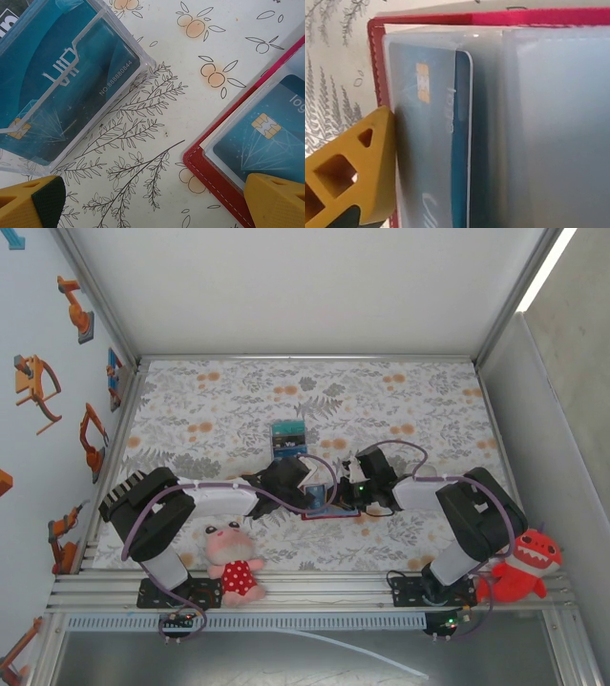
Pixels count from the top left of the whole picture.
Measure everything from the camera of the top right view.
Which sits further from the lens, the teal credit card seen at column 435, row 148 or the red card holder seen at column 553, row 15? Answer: teal credit card
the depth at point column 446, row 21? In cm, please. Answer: 10.4
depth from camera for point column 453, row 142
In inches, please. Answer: 3.7
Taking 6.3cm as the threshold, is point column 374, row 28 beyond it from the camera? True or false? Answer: True
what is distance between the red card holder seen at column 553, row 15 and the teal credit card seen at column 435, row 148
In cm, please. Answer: 5.0
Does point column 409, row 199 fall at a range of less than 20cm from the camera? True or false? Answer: True
